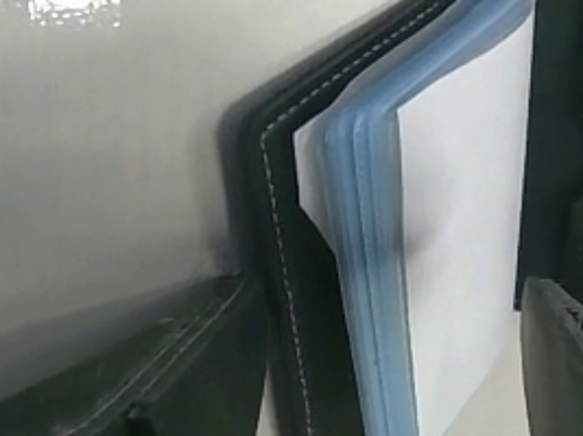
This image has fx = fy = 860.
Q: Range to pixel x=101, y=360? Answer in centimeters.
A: approx. 10.4 cm
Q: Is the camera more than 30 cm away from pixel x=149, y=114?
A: no
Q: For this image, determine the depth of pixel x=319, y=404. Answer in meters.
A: approx. 0.183 m
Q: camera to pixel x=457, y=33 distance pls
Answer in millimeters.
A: approx. 158 mm
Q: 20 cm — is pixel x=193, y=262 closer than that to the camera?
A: yes
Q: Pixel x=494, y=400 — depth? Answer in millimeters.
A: approx. 284 mm
